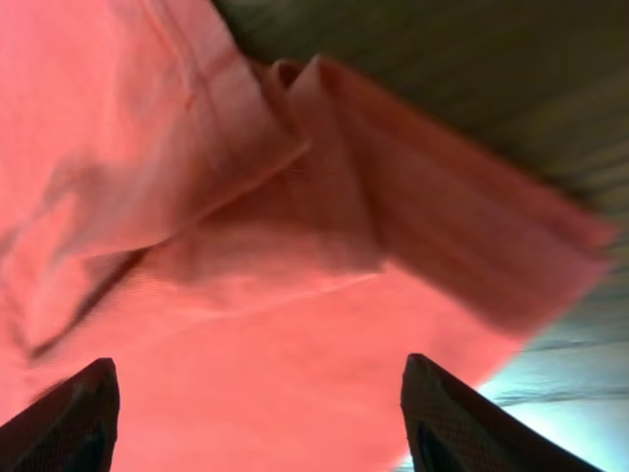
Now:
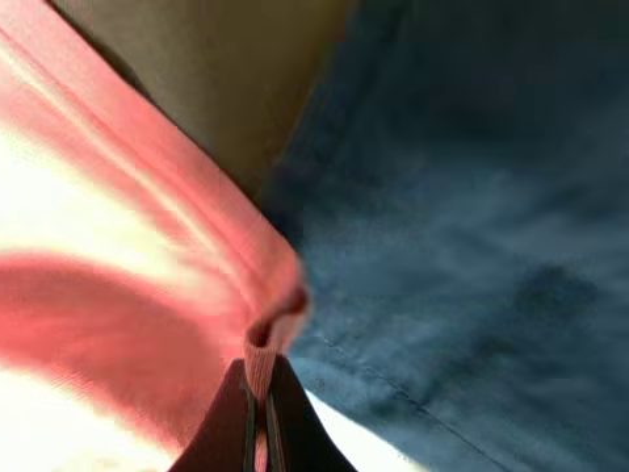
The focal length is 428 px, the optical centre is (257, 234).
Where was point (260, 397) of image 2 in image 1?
on the gripper
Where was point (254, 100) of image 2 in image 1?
out of view
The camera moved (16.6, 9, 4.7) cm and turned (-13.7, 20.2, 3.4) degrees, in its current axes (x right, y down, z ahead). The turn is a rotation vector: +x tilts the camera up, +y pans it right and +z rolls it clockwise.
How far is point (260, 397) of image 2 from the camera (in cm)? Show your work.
Same point in image 1: it moves with the camera, so can't triangulate
Estimated depth ≈ 8.4 cm
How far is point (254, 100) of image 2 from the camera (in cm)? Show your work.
Same point in image 1: out of view, so can't triangulate
Estimated depth ≈ 10.3 cm
